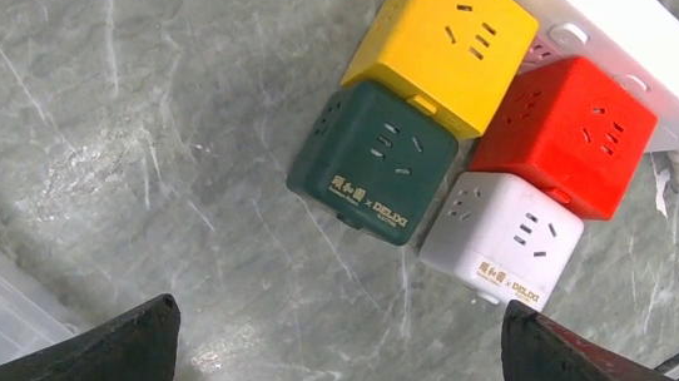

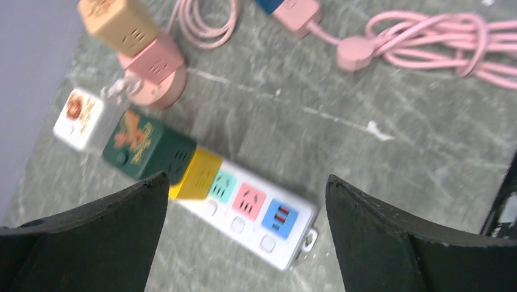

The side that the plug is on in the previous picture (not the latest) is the right.
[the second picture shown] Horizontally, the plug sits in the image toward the left.
